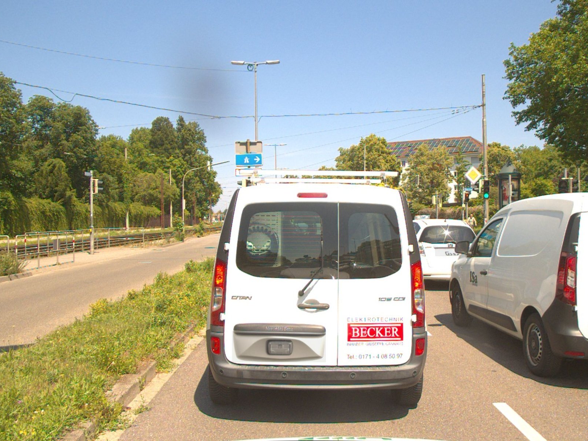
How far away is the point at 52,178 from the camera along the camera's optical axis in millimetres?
55178

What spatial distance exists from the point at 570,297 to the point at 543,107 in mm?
38955

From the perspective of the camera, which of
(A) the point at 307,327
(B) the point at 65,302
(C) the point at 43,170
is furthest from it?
(C) the point at 43,170

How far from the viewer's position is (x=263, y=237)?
15.7ft

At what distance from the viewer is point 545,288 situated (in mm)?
5790

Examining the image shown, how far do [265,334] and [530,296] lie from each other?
3.21 meters

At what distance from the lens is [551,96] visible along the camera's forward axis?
134ft

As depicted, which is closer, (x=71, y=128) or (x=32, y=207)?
(x=32, y=207)

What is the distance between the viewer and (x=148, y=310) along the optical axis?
28.4 ft

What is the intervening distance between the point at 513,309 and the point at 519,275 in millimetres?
384

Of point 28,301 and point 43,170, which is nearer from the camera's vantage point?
point 28,301

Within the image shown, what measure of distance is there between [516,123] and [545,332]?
43.0 metres

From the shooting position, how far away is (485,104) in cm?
4021

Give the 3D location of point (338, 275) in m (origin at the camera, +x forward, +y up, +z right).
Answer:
(4.33, -0.39, 0.33)

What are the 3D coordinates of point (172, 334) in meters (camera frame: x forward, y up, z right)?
(6.80, -1.23, -1.38)

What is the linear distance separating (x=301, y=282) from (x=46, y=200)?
56371 mm

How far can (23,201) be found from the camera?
48491 millimetres

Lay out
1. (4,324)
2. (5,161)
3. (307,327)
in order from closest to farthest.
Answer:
(307,327), (4,324), (5,161)

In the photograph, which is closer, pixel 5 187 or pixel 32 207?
pixel 5 187

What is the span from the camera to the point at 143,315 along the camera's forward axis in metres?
7.91

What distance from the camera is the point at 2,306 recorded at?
10903 millimetres

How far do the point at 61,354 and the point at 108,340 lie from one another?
62 cm

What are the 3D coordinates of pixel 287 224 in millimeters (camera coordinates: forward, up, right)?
(5180, -36, -59)
